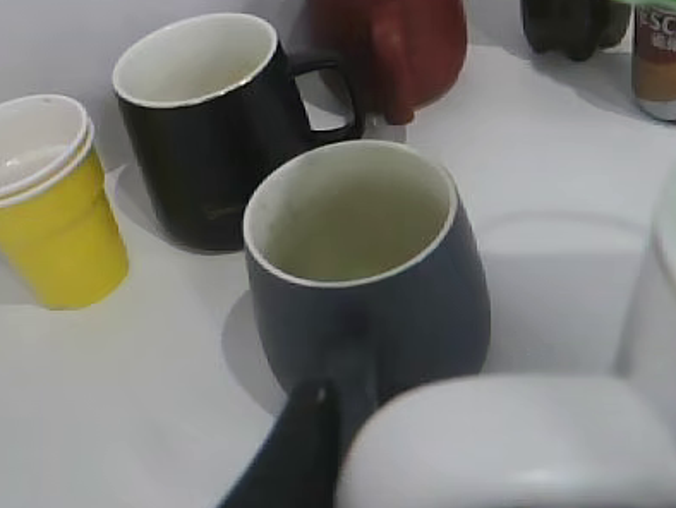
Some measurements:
Estimate how far from the lens the spot at (x=163, y=407) is. (in centimetres) No need to be exact. Digits only.

36

Point to a yellow paper cup.

(x=35, y=196)

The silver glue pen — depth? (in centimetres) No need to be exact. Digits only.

Not in the image

Can the camera see the black mug right now?

Yes

